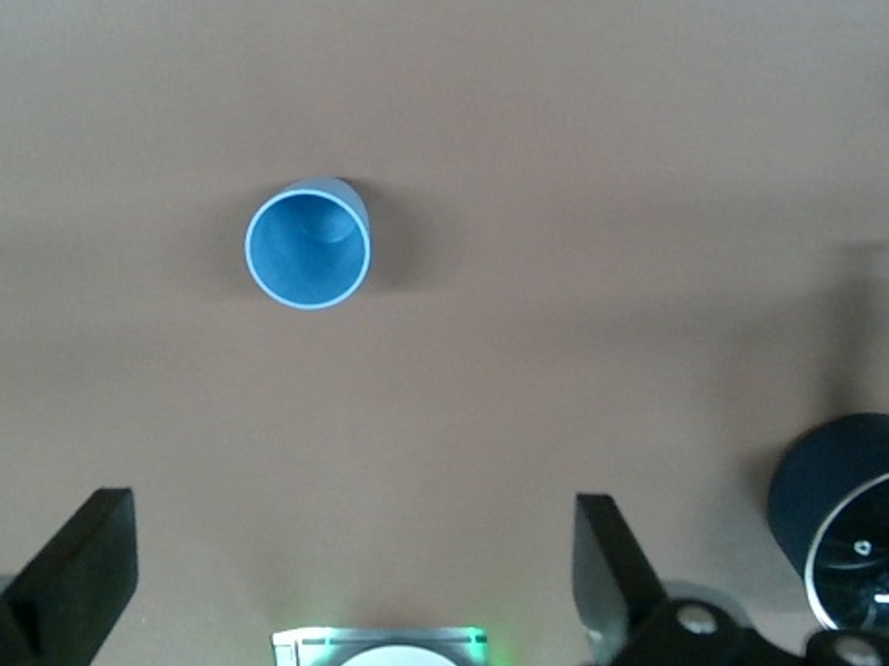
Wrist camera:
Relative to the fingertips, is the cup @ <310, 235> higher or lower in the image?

Higher.

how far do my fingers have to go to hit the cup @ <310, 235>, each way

Left 6.2cm, up 1.5cm, forward 41.4cm.

